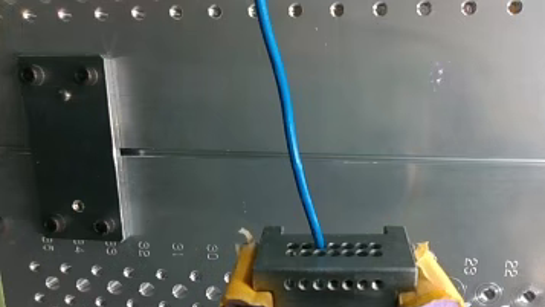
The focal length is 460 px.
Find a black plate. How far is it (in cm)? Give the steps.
Position in the image: (72, 144)
Edge pixels: (59, 57), (86, 238)
Span in the image = √((86 - 59)² + (238 - 57)²) = 183 px
Physical span ≈ 9.7 cm
Depth = focal length · physical span / span in the image = 460 · 9.7 / 183 = 24.4 cm
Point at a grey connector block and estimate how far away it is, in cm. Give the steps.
Position in the image: (333, 258)
Edge pixels: (252, 268), (416, 268)
Span in the image = 416 - 252 = 164 px
Physical span ≈ 4.1 cm
Depth = focal length · physical span / span in the image = 460 · 4.1 / 164 = 11.5 cm
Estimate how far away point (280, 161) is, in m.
0.239
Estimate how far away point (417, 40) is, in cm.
21.6
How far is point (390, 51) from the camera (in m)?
0.219
